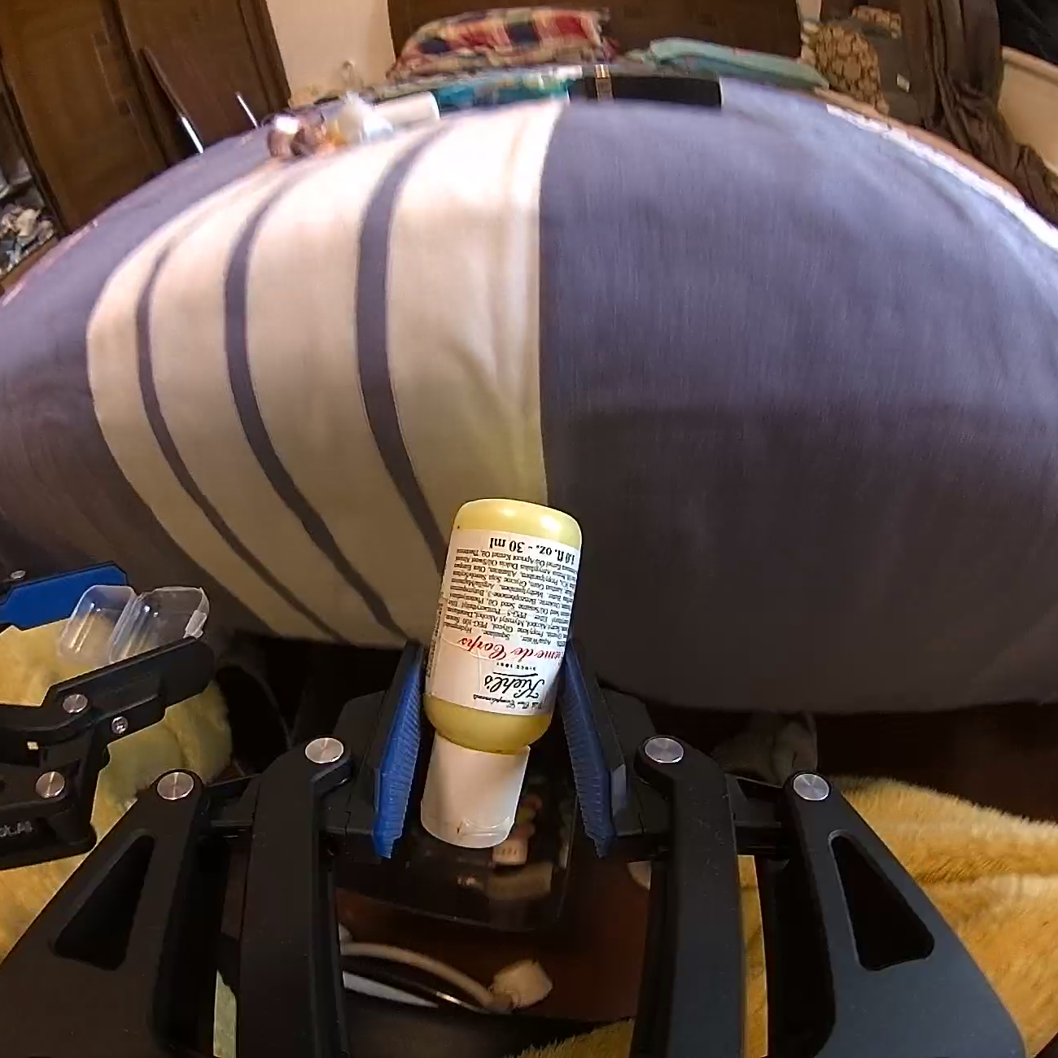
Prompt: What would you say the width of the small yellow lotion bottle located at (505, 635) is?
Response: About 0.030 m.

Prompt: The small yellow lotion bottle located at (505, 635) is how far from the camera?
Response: Somewhere near 0.104 m.

